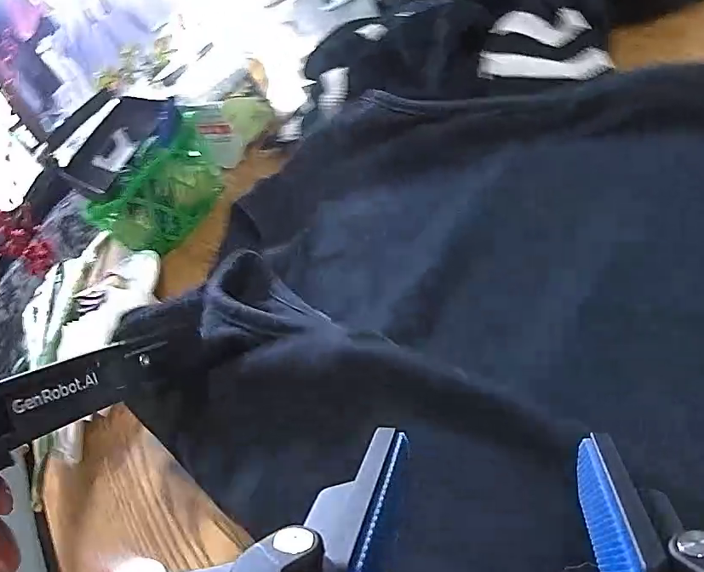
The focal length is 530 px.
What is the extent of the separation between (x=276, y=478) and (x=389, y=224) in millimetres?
143

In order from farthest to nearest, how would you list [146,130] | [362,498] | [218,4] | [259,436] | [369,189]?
[218,4] → [146,130] → [369,189] → [259,436] → [362,498]

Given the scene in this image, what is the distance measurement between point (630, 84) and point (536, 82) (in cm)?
6.2

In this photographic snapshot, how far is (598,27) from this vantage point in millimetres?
283

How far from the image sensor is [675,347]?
14.8 centimetres

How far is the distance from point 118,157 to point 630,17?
0.43 metres

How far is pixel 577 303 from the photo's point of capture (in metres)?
0.18

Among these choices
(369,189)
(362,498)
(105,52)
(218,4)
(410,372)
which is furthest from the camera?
(105,52)

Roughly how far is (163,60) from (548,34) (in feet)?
1.38

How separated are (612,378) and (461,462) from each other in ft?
0.19

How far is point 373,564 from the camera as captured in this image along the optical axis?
3.12 inches

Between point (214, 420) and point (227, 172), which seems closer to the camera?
point (214, 420)

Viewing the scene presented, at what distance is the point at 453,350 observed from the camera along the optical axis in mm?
201

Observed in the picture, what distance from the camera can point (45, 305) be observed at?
19.25 inches

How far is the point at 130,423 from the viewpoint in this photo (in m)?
0.31

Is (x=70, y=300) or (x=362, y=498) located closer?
(x=362, y=498)

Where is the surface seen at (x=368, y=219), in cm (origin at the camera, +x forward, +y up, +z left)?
(29.4, 3.7, -0.9)

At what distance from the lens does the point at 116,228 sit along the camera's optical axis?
0.43 m

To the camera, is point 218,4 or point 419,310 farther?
point 218,4

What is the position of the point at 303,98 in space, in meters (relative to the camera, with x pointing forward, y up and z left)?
(0.439, 0.163, 0.048)

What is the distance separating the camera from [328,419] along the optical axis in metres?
0.21

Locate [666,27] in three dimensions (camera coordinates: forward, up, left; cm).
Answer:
(28.7, 18.9, -20.9)

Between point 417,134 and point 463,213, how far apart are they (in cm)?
7.5
